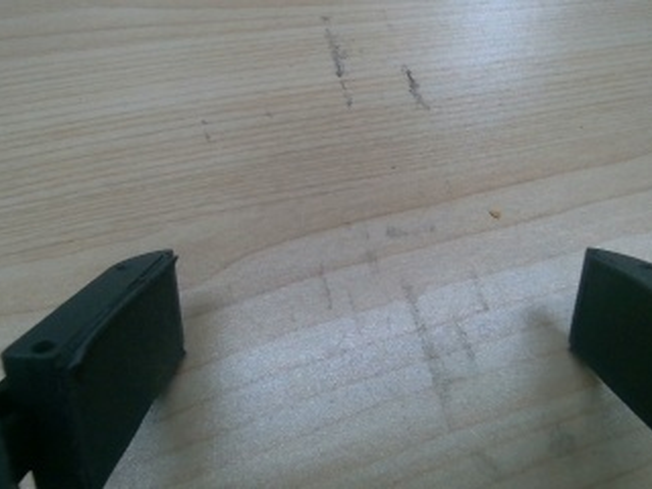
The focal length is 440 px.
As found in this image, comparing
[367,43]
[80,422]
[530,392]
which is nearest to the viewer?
[80,422]

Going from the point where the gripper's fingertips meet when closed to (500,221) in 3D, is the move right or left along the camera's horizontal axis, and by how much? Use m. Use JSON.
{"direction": "right", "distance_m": 0.034}

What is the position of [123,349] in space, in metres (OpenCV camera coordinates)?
(-0.030, 0.016, 0.066)

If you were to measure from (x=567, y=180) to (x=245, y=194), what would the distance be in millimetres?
87

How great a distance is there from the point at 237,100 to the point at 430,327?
0.09 metres

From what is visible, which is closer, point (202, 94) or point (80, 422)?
point (80, 422)

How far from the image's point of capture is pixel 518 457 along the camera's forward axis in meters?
0.09

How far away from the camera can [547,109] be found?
130 millimetres

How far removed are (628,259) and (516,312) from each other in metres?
0.03

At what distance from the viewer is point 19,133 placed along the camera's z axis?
5.08 inches

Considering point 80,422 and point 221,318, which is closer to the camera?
point 80,422

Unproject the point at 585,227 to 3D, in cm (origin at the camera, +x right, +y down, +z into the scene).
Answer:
(6.6, -0.4, 11.1)

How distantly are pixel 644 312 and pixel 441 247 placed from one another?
4.6 centimetres

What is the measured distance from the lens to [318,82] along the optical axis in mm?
136

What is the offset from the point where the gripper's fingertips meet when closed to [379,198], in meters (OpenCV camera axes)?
(0.003, -0.019, 0.003)

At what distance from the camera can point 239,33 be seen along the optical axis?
147 mm

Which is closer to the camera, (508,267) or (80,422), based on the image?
(80,422)

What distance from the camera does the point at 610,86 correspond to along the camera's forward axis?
5.27 inches

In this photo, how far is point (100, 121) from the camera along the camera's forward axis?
13.1 cm

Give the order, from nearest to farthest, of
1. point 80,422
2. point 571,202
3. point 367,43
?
1. point 80,422
2. point 571,202
3. point 367,43

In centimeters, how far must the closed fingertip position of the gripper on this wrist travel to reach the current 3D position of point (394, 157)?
3.4

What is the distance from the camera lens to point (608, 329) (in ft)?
0.26

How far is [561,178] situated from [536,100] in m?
0.03

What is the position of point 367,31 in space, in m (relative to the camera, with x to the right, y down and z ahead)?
(0.014, -0.071, 0.147)

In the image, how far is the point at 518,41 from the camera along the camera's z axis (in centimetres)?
14.4

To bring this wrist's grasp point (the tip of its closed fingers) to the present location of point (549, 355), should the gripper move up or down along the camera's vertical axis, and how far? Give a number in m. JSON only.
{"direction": "down", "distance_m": 0.017}
